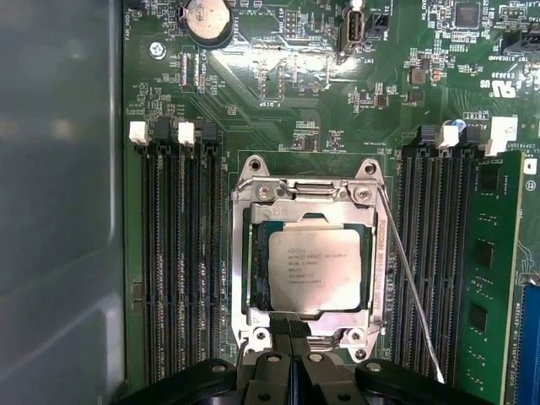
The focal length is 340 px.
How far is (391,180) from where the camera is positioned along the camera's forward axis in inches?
6.47

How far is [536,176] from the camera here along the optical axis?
0.17 meters

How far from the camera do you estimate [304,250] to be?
6.24 inches

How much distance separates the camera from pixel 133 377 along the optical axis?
0.17 metres

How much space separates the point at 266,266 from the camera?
0.16 metres

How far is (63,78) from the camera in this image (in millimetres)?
115

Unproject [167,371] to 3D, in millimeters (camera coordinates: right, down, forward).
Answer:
(-51, 84, 169)

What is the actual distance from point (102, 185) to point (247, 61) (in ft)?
0.29

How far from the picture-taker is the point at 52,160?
110 millimetres

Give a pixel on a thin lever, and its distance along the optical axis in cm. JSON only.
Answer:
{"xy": [411, 279], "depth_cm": 16.7}

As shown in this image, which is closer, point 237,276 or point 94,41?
point 94,41

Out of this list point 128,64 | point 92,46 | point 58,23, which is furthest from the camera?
point 128,64

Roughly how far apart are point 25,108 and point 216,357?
0.443 ft

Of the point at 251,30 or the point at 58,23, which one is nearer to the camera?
the point at 58,23

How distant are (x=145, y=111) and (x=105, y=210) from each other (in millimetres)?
50

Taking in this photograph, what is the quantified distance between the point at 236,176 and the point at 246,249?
1.40 inches

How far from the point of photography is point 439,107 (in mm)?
163

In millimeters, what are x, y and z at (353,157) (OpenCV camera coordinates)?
(42, -24, 163)
